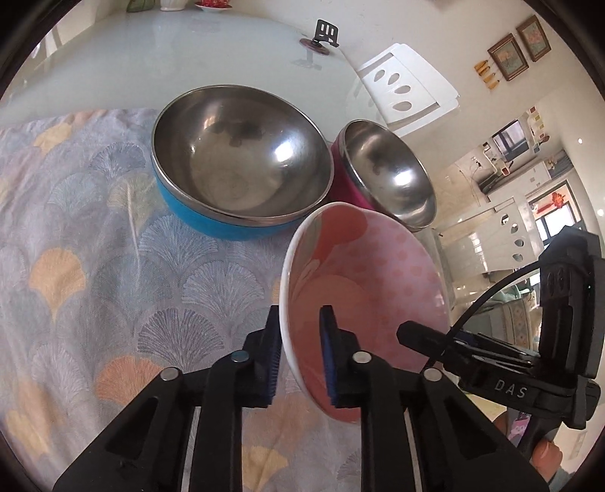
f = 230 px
**Question:** Point to the pink cartoon-print bowl. If something is missing from the image, reply "skip".
**Answer:** (362, 287)

**Question:** How far is the point at (443, 305) from me, looking through this camera? Use m.
**Answer:** ~0.155 m.

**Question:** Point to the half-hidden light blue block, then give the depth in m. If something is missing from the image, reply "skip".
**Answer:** skip

